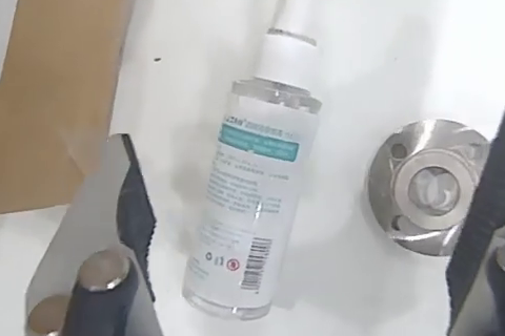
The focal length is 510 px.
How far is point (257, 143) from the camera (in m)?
0.191
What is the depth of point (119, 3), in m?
0.240
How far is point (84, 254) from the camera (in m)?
0.093
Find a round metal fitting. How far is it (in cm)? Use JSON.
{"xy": [426, 168], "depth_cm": 19.1}
